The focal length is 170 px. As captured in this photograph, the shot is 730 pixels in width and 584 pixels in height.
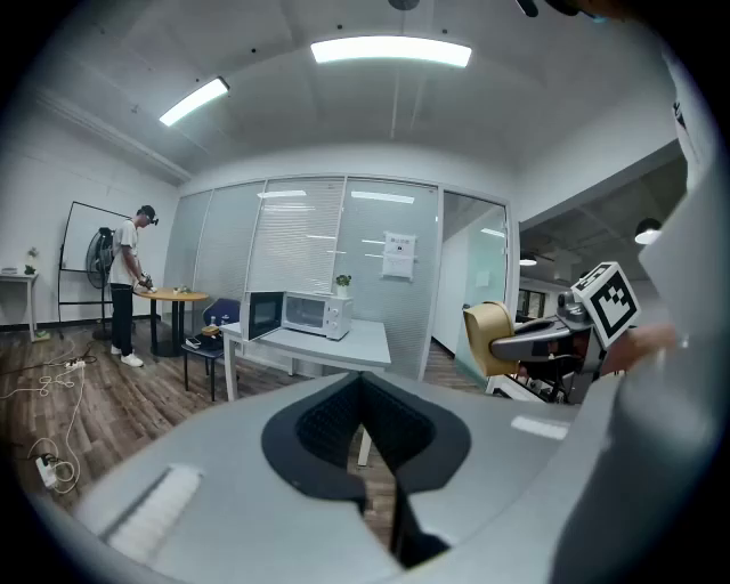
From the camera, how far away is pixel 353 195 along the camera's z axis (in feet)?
6.12

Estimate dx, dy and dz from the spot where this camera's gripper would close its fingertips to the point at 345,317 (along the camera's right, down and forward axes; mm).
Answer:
(-121, 126, 968)

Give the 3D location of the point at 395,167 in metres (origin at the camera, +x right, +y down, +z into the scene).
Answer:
(0.398, -1.505, 1.833)

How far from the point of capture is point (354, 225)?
72.82 inches

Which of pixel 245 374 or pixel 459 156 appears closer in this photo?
pixel 245 374

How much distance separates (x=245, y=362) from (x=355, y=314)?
1.57 m

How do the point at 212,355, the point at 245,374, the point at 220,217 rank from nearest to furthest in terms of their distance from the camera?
the point at 212,355 < the point at 245,374 < the point at 220,217

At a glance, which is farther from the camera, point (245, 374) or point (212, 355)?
point (245, 374)

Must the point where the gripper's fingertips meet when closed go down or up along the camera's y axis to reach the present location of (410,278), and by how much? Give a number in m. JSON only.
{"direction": "up", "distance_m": 0.167}

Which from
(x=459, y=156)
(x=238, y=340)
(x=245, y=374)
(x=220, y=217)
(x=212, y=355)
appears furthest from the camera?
(x=220, y=217)

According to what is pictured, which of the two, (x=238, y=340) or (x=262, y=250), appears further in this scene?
(x=262, y=250)

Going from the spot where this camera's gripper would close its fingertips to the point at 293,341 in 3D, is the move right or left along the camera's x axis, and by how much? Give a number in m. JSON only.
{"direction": "left", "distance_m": 0.387}

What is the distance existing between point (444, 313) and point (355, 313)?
161.2 cm

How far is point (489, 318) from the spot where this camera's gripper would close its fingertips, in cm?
19.8

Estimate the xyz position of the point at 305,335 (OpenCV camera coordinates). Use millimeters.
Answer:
(-358, 289, 1019)

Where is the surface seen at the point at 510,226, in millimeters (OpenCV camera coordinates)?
(1876, -804, 1718)

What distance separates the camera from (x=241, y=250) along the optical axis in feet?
6.34

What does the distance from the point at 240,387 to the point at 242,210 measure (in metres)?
2.19

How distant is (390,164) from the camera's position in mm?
1838

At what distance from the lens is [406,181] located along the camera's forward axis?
181.4 cm

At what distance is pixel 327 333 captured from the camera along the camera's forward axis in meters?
1.02

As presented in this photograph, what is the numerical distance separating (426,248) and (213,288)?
2.79m

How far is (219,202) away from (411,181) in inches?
107.92

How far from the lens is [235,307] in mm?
1454

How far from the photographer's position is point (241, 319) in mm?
723

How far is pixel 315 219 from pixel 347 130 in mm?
1452

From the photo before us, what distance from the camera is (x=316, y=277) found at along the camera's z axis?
6.091 feet
